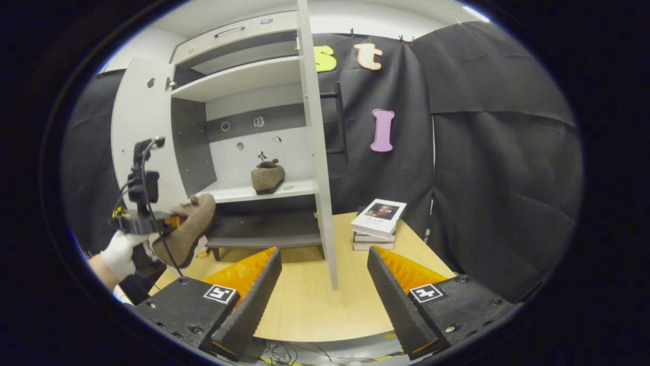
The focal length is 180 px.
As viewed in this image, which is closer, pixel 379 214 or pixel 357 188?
pixel 379 214

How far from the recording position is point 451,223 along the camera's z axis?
34.63 inches

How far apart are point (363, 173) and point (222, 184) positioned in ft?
2.52

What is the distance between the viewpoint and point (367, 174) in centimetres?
102.7

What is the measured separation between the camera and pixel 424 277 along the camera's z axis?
81mm

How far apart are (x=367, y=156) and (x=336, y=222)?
18.35 inches

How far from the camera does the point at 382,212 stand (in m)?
0.71

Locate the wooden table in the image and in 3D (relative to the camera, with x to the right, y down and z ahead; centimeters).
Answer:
(310,303), at (-3.9, 40.1, 38.9)

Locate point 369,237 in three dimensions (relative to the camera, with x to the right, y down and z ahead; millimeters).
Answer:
(169, 234, 610)

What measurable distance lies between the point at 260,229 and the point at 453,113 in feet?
3.90

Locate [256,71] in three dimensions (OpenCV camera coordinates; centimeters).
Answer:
(-22.0, -40.9, 41.5)

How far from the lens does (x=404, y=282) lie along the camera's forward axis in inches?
3.26

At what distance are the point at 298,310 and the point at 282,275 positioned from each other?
17.2cm

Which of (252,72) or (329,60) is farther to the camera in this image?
(329,60)

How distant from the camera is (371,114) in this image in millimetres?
936

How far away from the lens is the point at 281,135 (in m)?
0.71

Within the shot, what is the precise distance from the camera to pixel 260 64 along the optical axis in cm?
36.9

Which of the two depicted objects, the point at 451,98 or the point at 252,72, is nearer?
the point at 252,72
